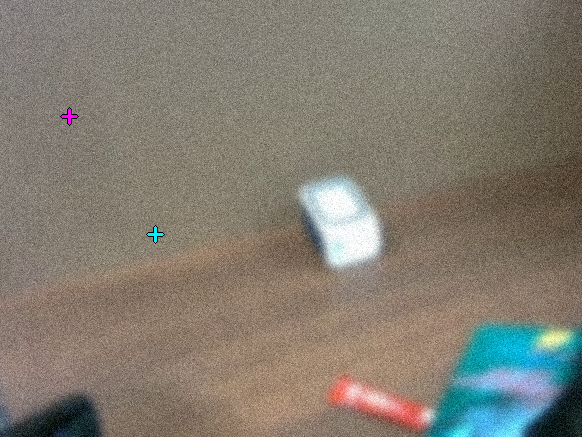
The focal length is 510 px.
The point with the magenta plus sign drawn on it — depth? Around 68 centimetres
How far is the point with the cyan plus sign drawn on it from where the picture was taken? Around 79 centimetres
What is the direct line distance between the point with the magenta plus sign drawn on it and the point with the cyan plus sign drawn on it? Around 20 centimetres
